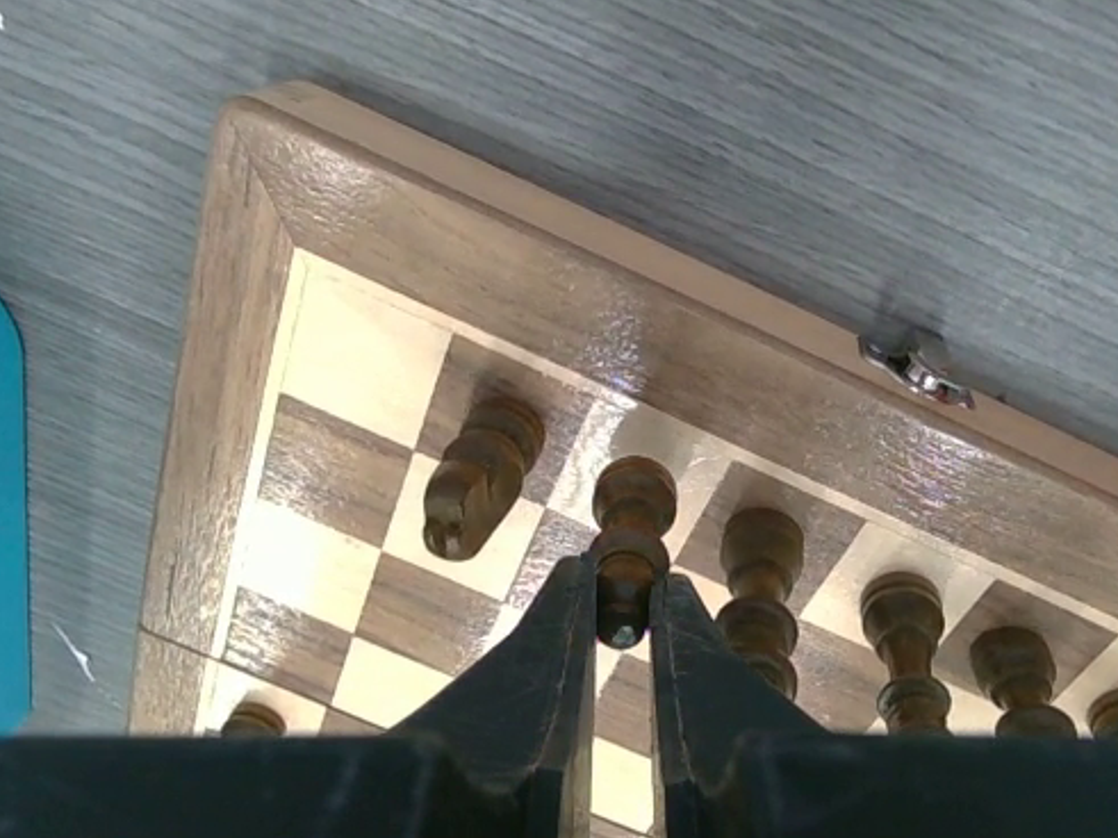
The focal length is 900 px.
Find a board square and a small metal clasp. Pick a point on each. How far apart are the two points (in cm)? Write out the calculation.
Board square: at (335, 472), depth ~ 19.6 cm
Small metal clasp: at (918, 363), depth ~ 17.4 cm
Offset across the image ~ 12.3 cm
Depth offset = 19.6 - 17.4 = 2.2 cm
Distance = sqrt(offset across the image**2 + depth offset**2) = sqrt(12.3**2 + 2.2**2) = 12.5 cm
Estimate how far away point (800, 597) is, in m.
0.196
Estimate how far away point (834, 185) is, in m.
0.173
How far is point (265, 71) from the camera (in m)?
0.178
